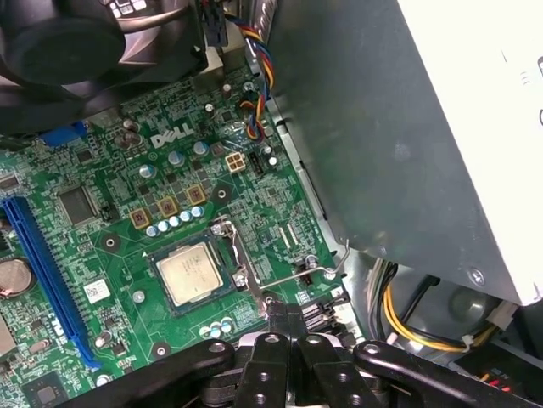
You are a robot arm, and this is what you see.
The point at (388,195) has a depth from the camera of 128mm.
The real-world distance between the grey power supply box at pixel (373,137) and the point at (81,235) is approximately 180mm.
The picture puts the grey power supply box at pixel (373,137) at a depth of 120mm.
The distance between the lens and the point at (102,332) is 204mm.
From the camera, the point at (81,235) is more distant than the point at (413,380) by 113mm.
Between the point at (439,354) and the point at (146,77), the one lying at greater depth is the point at (439,354).
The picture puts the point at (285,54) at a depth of 171mm.
